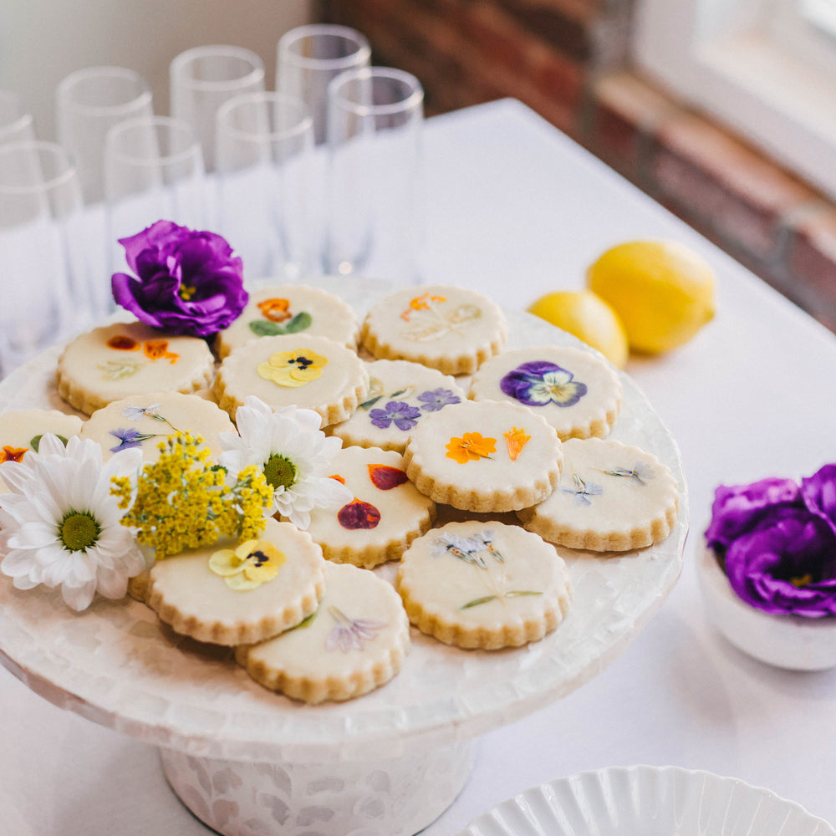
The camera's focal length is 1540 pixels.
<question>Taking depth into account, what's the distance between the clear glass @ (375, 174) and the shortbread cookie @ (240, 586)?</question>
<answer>approx 37.5cm</answer>
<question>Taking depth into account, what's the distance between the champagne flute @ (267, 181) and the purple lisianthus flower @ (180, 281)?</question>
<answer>approx 20.6cm</answer>
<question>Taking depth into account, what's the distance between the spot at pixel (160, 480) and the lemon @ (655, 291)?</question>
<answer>approx 39.1cm</answer>
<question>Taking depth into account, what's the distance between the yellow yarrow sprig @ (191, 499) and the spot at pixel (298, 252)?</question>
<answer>approx 37.6cm</answer>
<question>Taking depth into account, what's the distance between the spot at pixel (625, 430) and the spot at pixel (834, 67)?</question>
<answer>approx 64.9cm</answer>
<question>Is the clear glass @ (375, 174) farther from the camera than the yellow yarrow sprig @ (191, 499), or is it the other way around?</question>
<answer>I think the clear glass.</answer>
